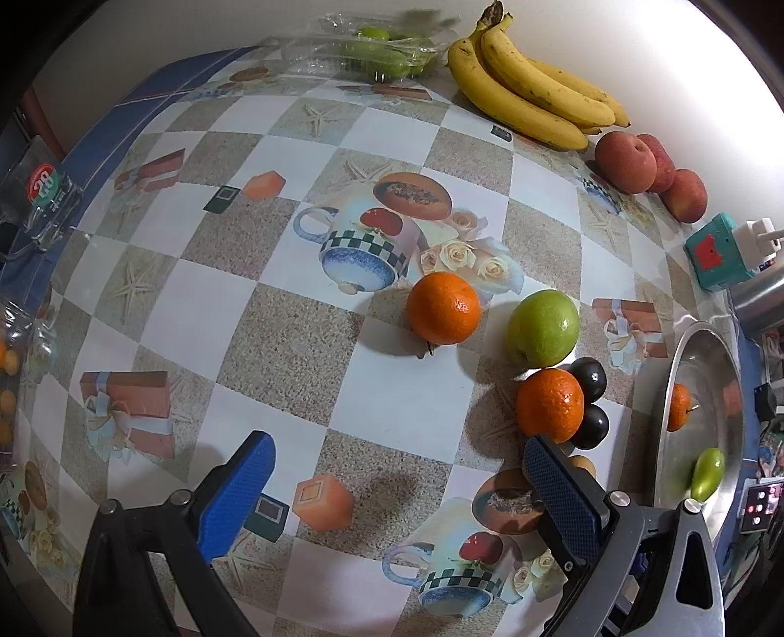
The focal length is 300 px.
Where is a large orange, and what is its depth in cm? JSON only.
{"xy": [442, 308], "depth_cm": 13.6}
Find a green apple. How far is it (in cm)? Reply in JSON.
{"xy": [543, 330], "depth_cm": 13.7}
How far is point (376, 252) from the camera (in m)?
0.171
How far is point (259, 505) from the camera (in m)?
0.127
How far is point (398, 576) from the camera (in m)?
0.126
